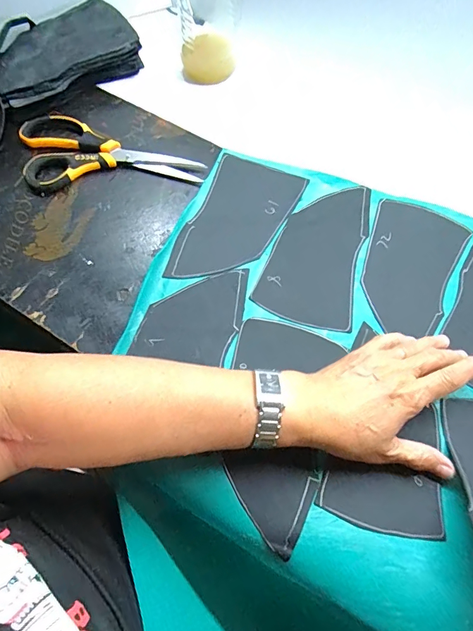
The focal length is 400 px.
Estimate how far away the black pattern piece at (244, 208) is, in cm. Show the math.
Edges: (252, 161), (186, 278)
Physical span ≈ 13.8 cm
Apparent span = √((252 - 186)² + (278 - 161)²) = 134 px
Distance = focal length × physical span / apparent span = 400 × 13.8 / 134 = 41.2 cm
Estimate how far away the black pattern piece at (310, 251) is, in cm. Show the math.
Edges: (354, 187), (328, 330)
Physical span ≈ 14.6 cm
Apparent span = √((354 - 328)² + (330 - 187)²) = 145 px
Distance = focal length × physical span / apparent span = 400 × 14.6 / 145 = 40.3 cm
